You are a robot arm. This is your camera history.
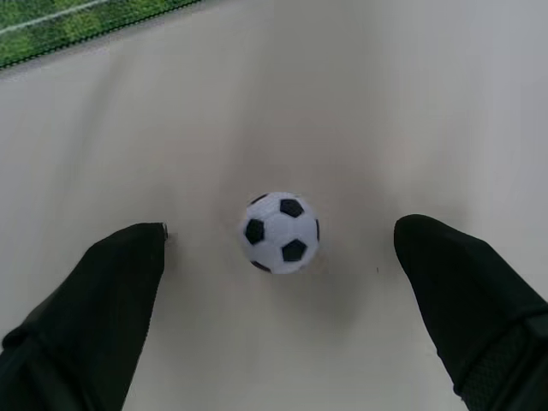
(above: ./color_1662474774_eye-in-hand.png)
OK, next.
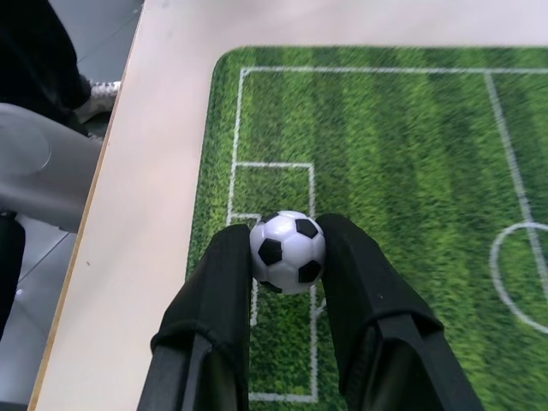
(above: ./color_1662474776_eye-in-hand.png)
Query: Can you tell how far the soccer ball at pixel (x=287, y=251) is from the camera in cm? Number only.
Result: 8.4
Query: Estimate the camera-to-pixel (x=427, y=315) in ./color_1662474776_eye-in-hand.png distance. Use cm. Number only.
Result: 6.2
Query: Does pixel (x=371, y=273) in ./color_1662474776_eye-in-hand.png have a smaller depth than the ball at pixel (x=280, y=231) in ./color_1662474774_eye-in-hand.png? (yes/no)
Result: yes
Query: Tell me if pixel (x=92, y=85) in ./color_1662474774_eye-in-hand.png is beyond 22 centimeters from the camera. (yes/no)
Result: no
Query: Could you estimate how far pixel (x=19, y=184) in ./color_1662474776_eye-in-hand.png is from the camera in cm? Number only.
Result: 32.3
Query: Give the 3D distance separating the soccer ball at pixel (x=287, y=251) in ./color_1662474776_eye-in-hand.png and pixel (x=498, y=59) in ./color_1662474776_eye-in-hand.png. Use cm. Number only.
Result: 14.4
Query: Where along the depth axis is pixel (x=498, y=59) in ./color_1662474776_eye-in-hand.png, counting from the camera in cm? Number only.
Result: 15.3
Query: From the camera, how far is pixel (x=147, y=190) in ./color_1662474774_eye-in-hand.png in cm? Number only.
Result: 10.7
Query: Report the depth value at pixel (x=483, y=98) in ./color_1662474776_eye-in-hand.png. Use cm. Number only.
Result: 14.4
